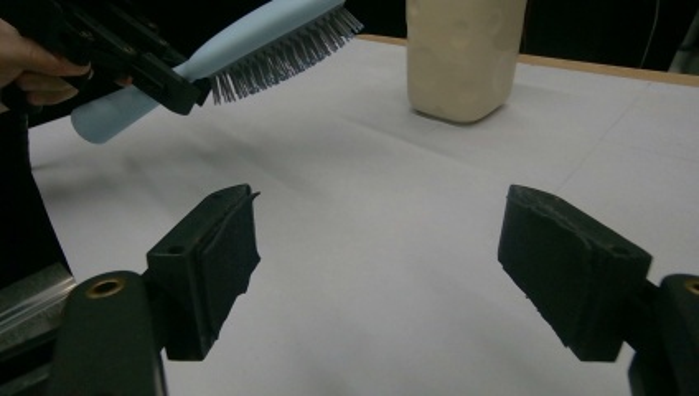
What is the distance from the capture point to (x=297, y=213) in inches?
9.74

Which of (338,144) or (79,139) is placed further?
(79,139)

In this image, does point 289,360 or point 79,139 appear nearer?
point 289,360

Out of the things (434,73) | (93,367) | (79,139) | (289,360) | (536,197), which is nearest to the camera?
(93,367)

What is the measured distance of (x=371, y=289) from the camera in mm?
189

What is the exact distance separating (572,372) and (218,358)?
0.504 feet

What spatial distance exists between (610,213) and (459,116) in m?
0.143

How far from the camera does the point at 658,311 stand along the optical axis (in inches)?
2.44

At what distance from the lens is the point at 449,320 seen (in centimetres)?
17.0

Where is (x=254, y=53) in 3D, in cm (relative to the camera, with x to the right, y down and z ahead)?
(-6.2, -9.5, 23.7)

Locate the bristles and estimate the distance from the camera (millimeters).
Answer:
[281,50], 236 millimeters

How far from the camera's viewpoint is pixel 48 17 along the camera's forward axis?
19.8 cm

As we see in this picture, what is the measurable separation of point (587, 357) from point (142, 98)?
11.18 inches

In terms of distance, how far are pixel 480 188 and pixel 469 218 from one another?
0.112ft

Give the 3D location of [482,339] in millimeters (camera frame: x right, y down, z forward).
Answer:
(60, 64, 161)

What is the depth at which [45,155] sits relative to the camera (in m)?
0.357

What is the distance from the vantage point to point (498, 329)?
164 millimetres

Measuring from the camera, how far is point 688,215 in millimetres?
209
